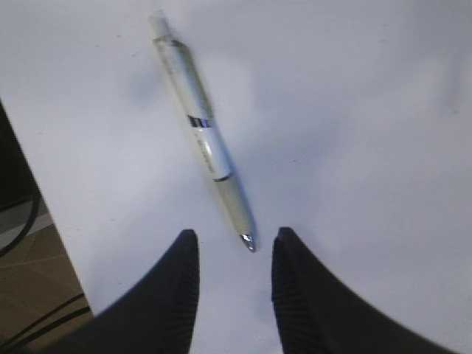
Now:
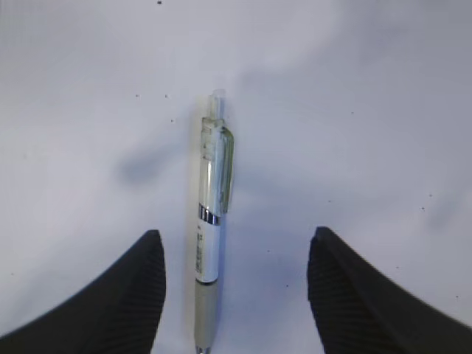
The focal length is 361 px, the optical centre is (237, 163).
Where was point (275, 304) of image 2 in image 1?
[292, 178]
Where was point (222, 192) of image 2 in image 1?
[200, 98]
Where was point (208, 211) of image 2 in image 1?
[196, 118]
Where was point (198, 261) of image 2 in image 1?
[207, 163]
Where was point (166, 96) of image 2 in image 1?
[119, 37]
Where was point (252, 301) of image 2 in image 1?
[271, 182]
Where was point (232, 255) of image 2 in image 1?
[237, 150]
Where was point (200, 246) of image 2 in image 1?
[204, 150]
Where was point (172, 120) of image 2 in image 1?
[134, 56]
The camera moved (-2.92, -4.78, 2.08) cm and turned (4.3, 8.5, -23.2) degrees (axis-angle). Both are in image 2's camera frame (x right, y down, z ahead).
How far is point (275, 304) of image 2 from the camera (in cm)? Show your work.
Match in image 1: (292, 178)
Lens distortion: small
With the camera's turn undone = (292, 178) rotated by (-4.3, -8.5, 23.2) degrees = (224, 214)
Shift in y = 214 - 304 = -90 px
Pixels from centre = 214 - 163 = 51 px
Depth = (focal length · move down - pixels from centre · move ahead) / shift = (361 · (-4.78) - 51 · 2.08) / (-90) = (-1725.58 - 106.08) / (-90) = -1831.66 / (-90) = 20.4 cm
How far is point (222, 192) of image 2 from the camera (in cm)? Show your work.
Match in image 1: (200, 98)
Lens distortion: small
With the camera's turn undone = (200, 98) rotated by (-4.3, -8.5, 23.2) degrees = (171, 104)
Shift in y = 104 - 192 = -88 px
Pixels from centre = 104 - 163 = -59 px
Depth = (focal length · move down - pixels from centre · move ahead) / shift = (361 · (-4.78) - (-59) · 2.08) / (-88) = (-1725.58 - (-122.72)) / (-88) = -1602.86 / (-88) = 18.2 cm
